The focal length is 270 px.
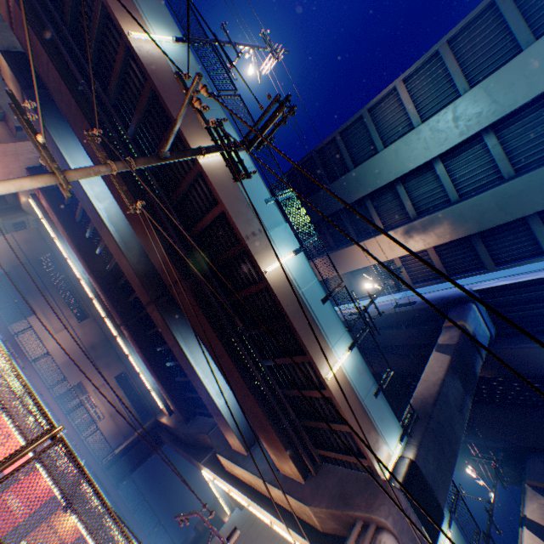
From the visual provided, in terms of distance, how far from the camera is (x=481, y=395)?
24578 millimetres

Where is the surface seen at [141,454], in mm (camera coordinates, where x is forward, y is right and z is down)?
(31219, -14975, 20926)

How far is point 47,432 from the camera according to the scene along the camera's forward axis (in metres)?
4.32

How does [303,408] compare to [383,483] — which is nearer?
[383,483]

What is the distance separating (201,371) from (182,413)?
12204 millimetres

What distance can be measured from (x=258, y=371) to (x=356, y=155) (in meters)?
17.9

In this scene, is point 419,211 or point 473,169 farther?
point 419,211

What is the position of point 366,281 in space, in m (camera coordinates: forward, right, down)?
(26.12, 9.10, 0.94)

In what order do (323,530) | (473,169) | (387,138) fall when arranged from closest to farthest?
(323,530), (473,169), (387,138)

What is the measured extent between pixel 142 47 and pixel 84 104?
3835 millimetres

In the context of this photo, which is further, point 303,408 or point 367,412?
point 303,408

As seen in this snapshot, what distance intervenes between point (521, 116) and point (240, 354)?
1971 cm

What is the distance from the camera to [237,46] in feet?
47.6

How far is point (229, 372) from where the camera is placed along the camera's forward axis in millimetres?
13414

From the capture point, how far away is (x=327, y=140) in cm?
2239

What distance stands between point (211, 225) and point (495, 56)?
1770 centimetres

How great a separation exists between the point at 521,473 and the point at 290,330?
2639cm

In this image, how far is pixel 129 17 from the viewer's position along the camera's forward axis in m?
10.2

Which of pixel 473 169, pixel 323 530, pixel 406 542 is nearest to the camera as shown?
pixel 406 542

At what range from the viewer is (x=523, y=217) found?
655 inches

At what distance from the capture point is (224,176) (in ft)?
35.6

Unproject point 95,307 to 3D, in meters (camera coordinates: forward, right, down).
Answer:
(42.28, -27.42, 5.48)

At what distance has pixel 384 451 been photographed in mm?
11930
